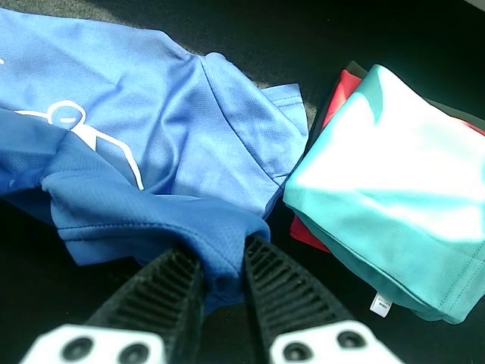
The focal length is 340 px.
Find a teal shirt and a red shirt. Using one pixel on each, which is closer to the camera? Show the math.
Teal shirt: pixel (394, 197), depth ≈ 24.4 cm
Red shirt: pixel (342, 95), depth ≈ 27.8 cm
Compare the depths: 24.4 < 27.8
Closer to the camera: teal shirt
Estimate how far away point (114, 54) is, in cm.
27.7
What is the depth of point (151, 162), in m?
0.271
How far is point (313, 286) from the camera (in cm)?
9.8
